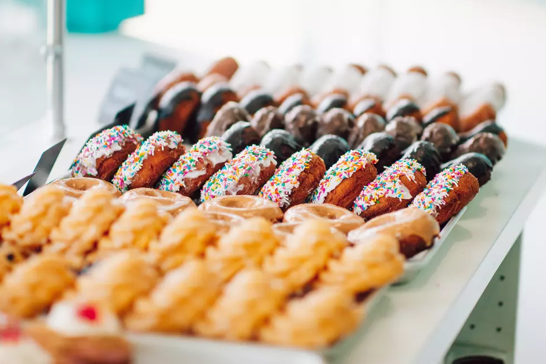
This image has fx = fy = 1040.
| front-most of the twisted cruller seen at (176, 300), the glazed donut seen at (401, 230) | the twisted cruller |
| depth to the chocolate glazed donut seen at (210, 108) | 53.7 in |
| the sprinkled donut seen at (241, 174) camera distance | 44.7 in |
| Euclidean distance the sprinkled donut seen at (241, 174) to the spot at (15, 289) | 13.4 in |
| the spot at (381, 79) camera depth | 60.5 in |
